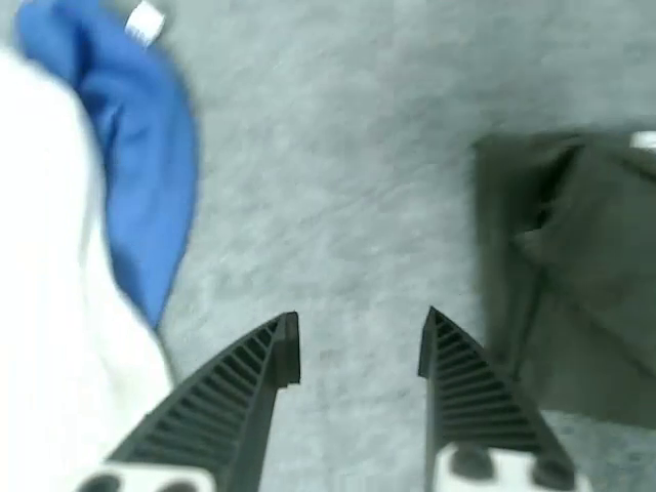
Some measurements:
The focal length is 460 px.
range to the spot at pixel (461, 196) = 24 centimetres
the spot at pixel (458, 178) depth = 24 centimetres
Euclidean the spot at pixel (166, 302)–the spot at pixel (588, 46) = 26 centimetres
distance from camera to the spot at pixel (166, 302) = 26 centimetres
